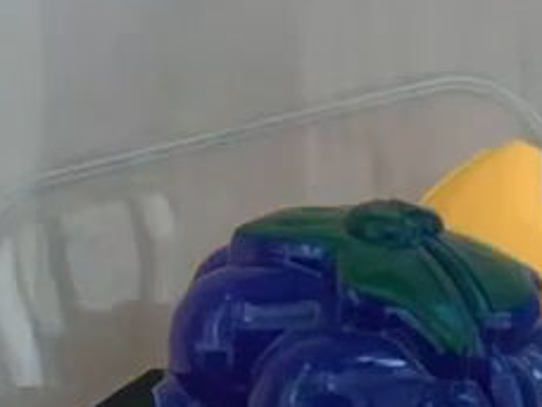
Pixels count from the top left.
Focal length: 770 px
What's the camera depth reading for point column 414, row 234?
8.7cm
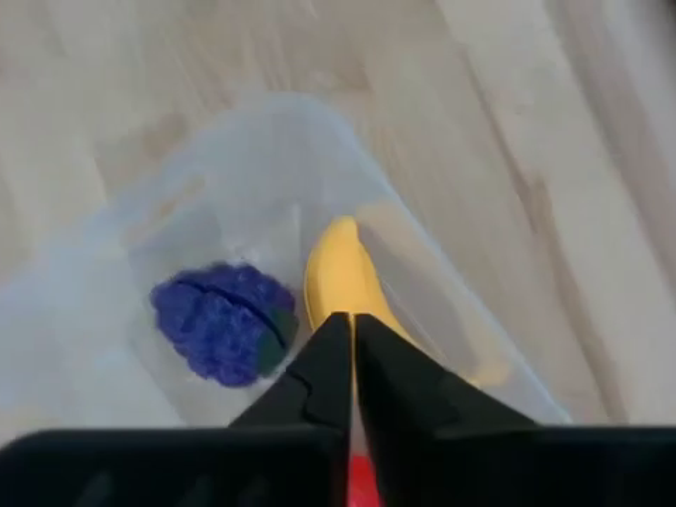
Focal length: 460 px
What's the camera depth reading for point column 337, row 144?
20.9cm
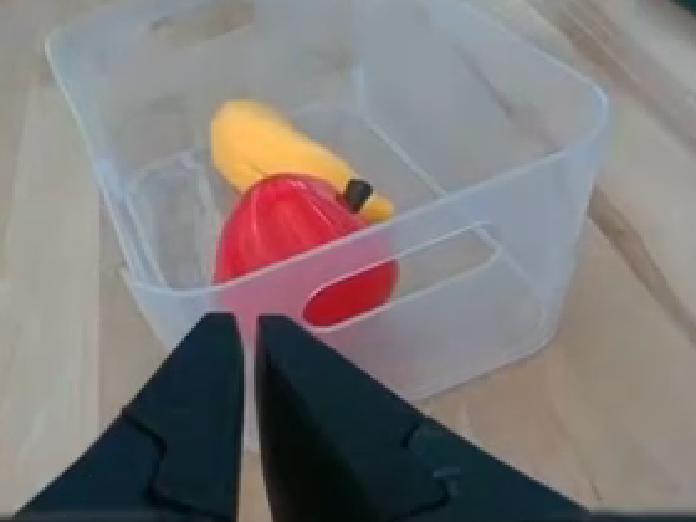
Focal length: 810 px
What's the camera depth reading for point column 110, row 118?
34.7cm
